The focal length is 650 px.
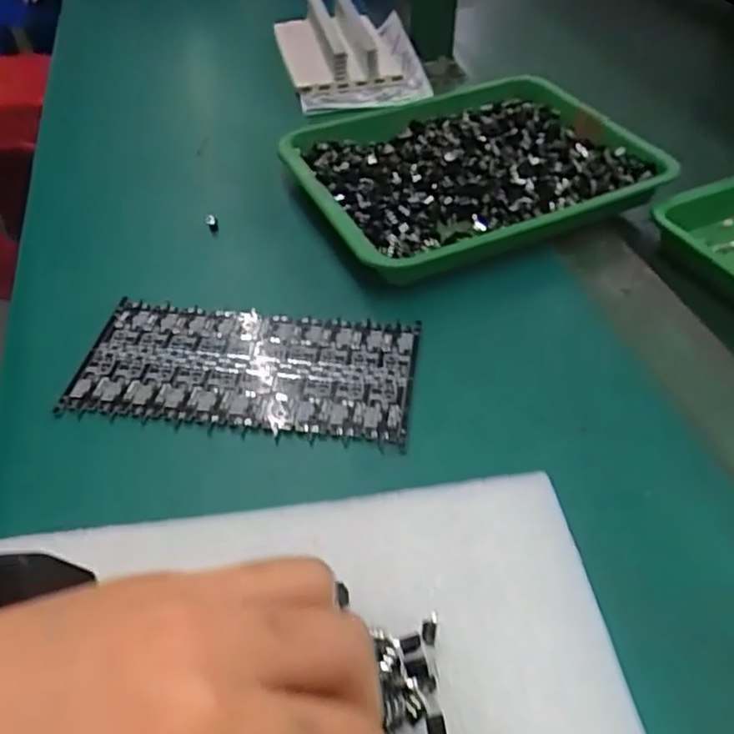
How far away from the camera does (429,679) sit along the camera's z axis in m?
0.205

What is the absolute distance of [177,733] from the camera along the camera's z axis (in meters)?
0.122

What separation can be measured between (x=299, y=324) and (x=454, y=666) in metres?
0.183

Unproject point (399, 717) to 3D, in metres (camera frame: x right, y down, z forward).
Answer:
(0.010, 0.107, 0.197)

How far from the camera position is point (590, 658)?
21.4cm

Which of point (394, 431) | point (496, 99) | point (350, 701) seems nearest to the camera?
point (350, 701)

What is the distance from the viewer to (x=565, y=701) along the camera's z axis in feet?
0.676

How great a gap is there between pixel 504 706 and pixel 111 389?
0.218 meters

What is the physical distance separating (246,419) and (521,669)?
0.153 meters

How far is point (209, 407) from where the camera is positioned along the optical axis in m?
0.300

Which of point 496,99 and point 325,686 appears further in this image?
point 496,99

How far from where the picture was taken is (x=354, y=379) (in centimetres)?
31.0

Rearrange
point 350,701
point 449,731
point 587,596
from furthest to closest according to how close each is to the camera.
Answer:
point 587,596 → point 449,731 → point 350,701

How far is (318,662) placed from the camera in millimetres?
149

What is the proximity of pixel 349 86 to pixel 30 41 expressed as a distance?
154.3cm

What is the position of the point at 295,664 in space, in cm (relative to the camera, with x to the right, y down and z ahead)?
(-1.6, 6.7, 14.6)

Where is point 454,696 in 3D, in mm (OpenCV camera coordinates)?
(28, 105, 207)

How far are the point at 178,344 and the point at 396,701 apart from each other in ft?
0.667

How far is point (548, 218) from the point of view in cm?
36.7

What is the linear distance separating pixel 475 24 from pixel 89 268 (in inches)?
49.98

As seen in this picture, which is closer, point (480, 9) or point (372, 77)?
point (372, 77)

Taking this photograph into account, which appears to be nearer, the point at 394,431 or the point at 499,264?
the point at 394,431

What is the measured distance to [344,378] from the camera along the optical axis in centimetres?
31.1
